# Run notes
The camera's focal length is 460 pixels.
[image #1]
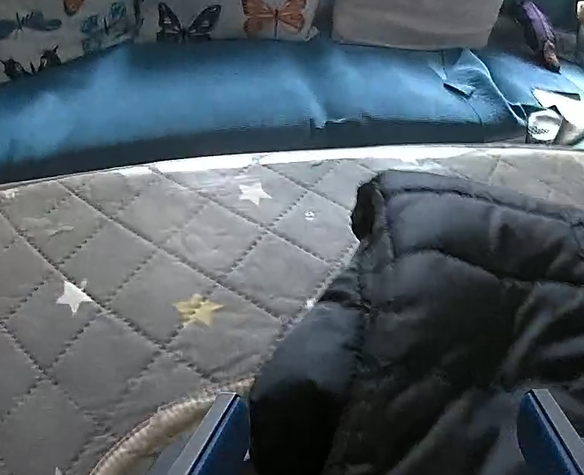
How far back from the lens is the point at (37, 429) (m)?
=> Approx. 0.208 metres
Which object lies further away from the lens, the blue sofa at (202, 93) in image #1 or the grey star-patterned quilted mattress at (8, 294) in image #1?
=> The blue sofa
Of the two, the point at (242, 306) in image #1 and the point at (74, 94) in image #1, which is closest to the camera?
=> The point at (242, 306) in image #1
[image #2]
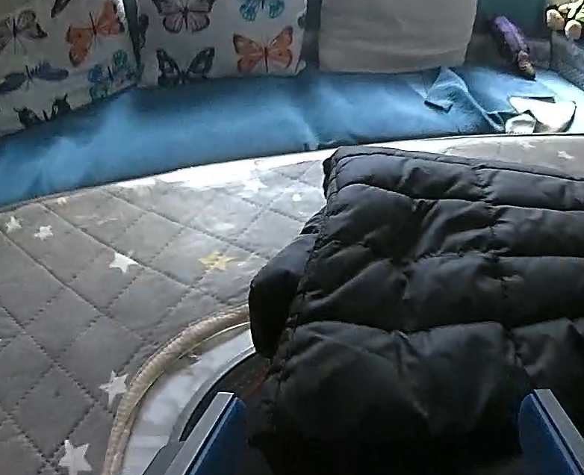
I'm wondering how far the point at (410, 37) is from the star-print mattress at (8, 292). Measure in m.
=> Approx. 1.601 metres
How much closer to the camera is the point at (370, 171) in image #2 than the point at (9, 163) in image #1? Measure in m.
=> 0.691 metres
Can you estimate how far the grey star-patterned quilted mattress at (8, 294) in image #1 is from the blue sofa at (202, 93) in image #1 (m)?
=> Approx. 0.967 metres
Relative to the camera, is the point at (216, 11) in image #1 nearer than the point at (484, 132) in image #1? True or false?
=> False
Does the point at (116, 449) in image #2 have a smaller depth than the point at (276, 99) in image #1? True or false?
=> True
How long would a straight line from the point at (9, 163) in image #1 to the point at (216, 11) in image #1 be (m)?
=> Approx. 0.794 metres
